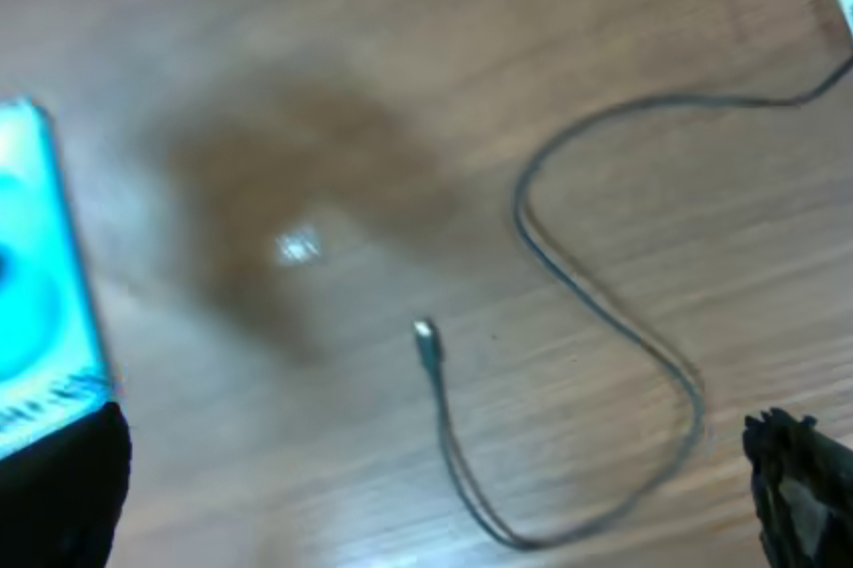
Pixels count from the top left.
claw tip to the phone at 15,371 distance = 21.9 cm
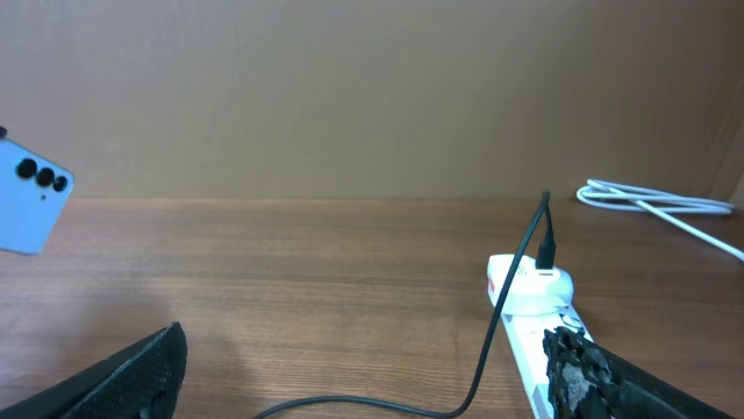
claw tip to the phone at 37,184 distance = 30.4 cm
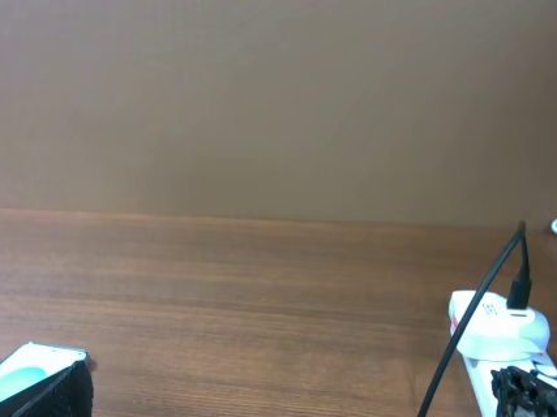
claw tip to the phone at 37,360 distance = 35.0 cm
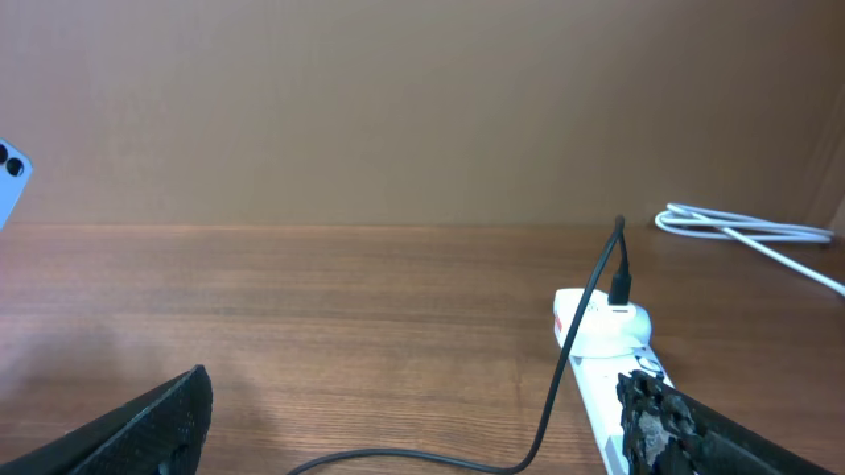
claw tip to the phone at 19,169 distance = 34.6 cm
